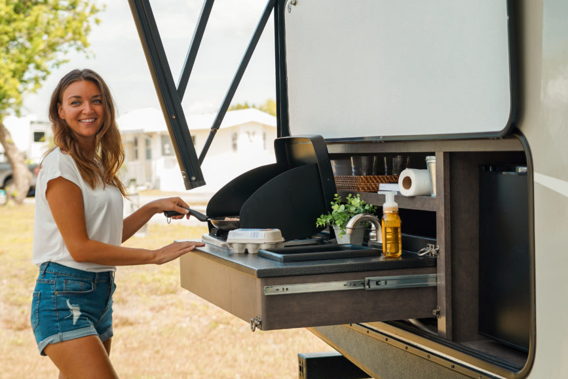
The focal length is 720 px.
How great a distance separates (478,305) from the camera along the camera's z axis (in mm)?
2272

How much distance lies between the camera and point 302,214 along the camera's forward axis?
255 centimetres

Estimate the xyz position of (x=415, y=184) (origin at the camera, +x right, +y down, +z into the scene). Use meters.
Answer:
(0.42, -0.02, 2.29)

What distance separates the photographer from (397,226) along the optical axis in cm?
230

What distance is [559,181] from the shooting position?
5.70ft

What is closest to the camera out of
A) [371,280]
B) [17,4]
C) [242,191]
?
[371,280]

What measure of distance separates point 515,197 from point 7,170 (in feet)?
67.6

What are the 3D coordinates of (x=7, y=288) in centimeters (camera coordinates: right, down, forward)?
(-309, 110, 795)

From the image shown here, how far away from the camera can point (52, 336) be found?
2.33 meters

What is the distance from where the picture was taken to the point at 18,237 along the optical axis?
1157 centimetres

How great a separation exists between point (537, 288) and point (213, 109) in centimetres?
201

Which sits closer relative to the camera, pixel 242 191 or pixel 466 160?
pixel 466 160

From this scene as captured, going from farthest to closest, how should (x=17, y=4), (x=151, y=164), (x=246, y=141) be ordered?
(x=151, y=164)
(x=17, y=4)
(x=246, y=141)

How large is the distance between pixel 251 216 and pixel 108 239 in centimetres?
53

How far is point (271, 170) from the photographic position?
2.98 m

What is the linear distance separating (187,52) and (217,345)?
365 cm

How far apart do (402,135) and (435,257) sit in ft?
1.34

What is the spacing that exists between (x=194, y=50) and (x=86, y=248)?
1.09m

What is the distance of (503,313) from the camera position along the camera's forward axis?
216cm

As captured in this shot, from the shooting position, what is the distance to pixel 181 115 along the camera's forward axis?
295cm

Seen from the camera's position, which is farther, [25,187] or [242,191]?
[25,187]

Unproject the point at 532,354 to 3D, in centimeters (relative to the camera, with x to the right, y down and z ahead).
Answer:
(64, 43, 187)

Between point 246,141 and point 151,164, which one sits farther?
point 151,164
